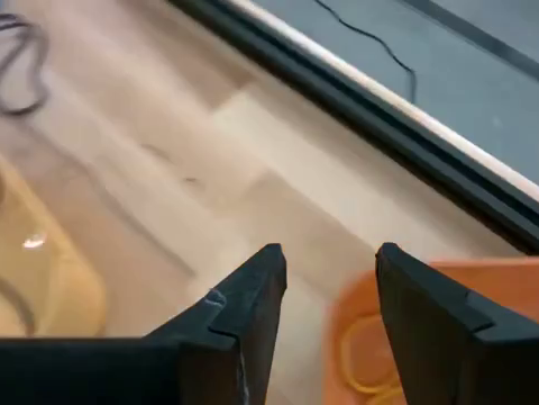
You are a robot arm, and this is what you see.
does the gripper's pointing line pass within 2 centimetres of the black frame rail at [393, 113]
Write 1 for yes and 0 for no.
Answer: 0
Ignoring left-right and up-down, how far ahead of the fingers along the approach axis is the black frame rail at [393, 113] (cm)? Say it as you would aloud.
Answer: twelve centimetres
